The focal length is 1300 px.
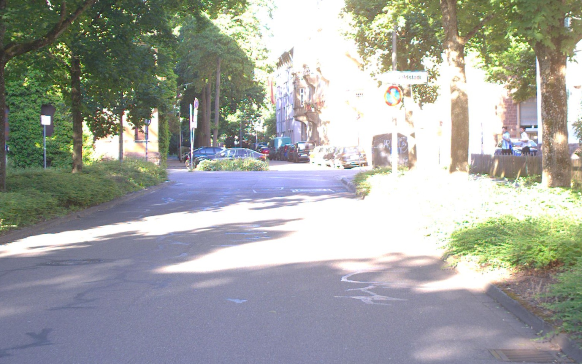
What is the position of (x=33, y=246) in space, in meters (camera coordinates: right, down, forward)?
(-4.22, 1.05, 21.40)

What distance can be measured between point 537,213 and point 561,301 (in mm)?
4698

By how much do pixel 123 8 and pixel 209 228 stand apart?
49.0 ft

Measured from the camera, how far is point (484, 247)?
1632cm

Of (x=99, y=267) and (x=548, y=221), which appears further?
(x=99, y=267)

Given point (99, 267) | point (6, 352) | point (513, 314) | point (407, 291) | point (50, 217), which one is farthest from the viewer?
point (50, 217)

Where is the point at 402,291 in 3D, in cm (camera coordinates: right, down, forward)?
(120, 117, 1408)

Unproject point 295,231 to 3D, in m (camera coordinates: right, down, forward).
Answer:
(0.08, 0.90, 24.01)

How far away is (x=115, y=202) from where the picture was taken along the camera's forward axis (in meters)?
35.0

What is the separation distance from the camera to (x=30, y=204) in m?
24.7

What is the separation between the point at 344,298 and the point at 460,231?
5.04 metres

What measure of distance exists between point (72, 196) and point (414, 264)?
14.1m

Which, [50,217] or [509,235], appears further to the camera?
[50,217]

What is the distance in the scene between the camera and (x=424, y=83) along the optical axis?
35.5 metres

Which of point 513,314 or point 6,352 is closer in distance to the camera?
point 6,352

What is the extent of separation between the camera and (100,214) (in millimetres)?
31288

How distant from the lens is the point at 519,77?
61712mm

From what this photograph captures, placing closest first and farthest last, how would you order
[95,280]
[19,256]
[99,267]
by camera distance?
[95,280] < [99,267] < [19,256]

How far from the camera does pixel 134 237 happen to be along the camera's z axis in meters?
22.8

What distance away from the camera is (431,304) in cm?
1291

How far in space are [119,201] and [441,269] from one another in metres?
20.2

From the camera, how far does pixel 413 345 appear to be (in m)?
10.2

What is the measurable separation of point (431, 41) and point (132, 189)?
10.1m
